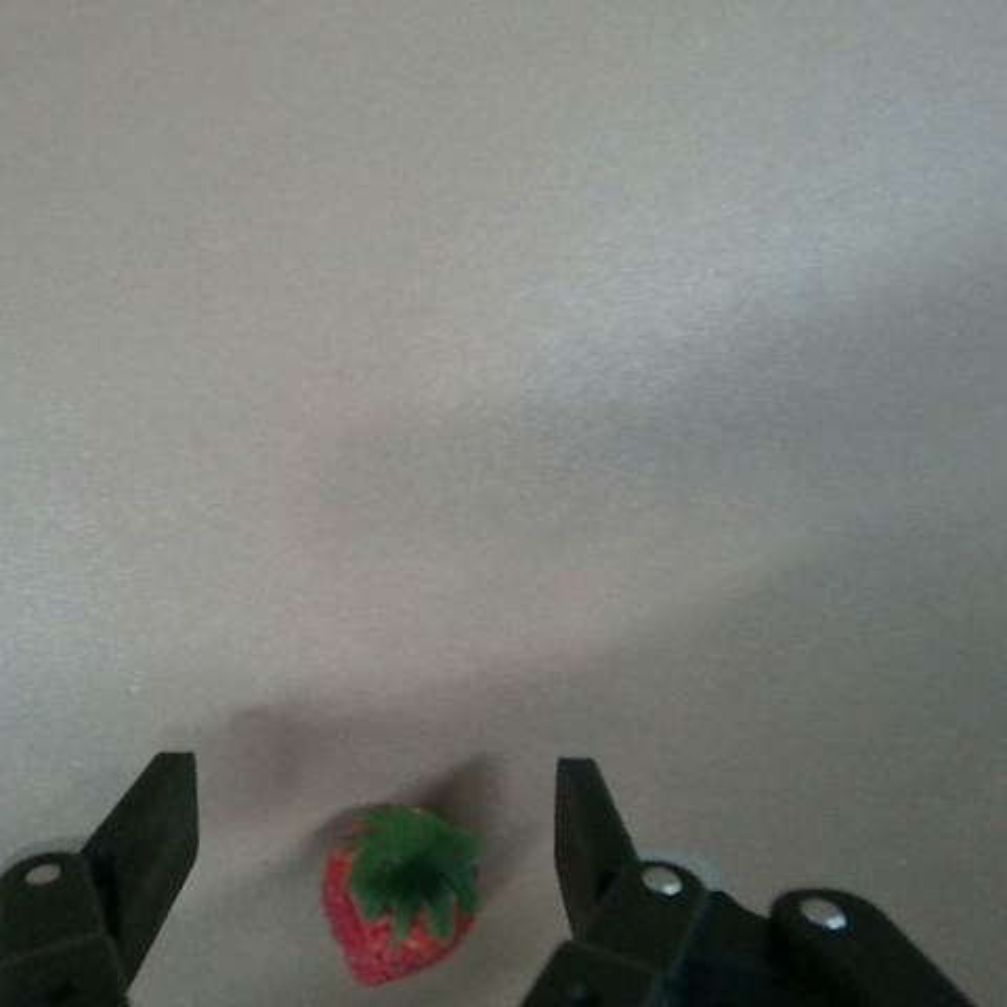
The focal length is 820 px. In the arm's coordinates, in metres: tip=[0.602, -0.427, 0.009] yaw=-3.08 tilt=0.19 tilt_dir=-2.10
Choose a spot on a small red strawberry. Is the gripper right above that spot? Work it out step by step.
Small red strawberry: pixel (401, 919)
Going straight down, the gripper lands at: (375, 819)
Error right in the image ~ 0.004 m
Error up in the image ~ -0.015 m
Image right, in the arm's axes = (cos(yaw), sin(yaw)) = (cos(-3.08), sin(-3.08)) = (-0.998, -0.062)
Image up, in the arm's axes = (-sin(yaw), cos(yaw)) = (0.062, -0.998)
Move = error right * image right + error up * image up = 0.004 * (-0.998, -0.062) + (-0.015) * (0.062, -0.998) = (-0.005, 0.015) m
Goal = tip + move = (0.602, -0.427) + (-0.005, 0.015) = (0.597, -0.412) m
Distance to move = sqrt((-0.005)**2 + 0.015**2) = 0.016 m
Lined up (within 0.02 m)? 0.016 < 0.02, so yes
